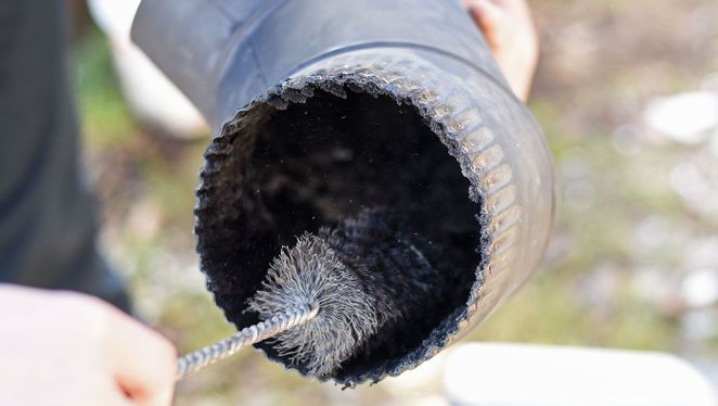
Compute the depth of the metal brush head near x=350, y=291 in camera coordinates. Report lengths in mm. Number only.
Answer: 685
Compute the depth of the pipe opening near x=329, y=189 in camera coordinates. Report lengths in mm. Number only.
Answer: 719
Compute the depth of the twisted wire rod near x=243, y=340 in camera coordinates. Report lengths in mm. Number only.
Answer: 639
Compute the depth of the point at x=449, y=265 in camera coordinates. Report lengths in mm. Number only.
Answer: 703
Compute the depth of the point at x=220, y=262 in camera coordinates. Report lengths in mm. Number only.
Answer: 668
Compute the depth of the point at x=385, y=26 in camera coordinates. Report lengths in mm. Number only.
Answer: 668
